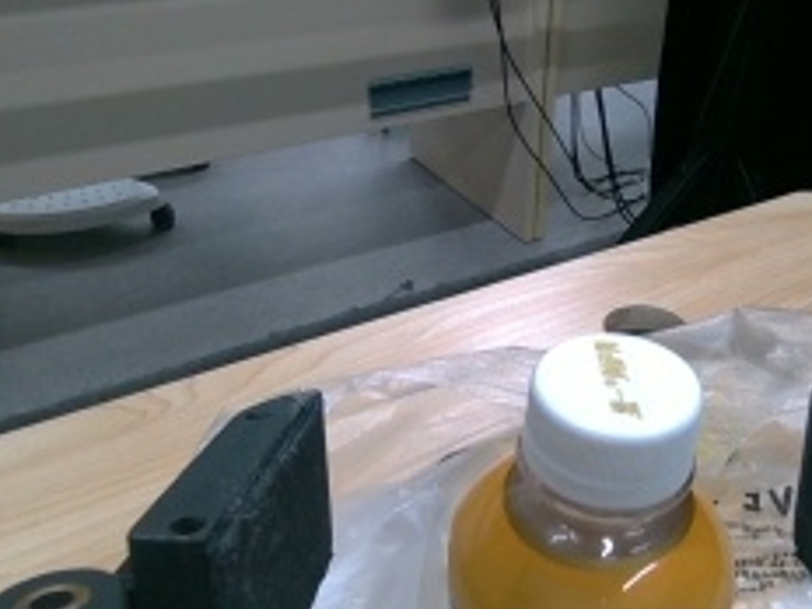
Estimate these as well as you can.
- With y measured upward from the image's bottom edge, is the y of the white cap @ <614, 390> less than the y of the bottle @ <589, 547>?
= no
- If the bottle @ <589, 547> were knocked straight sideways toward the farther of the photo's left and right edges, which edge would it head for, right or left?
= left
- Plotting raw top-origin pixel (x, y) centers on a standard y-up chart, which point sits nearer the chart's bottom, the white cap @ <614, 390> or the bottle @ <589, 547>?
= the white cap
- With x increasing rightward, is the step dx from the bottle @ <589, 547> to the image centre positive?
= no
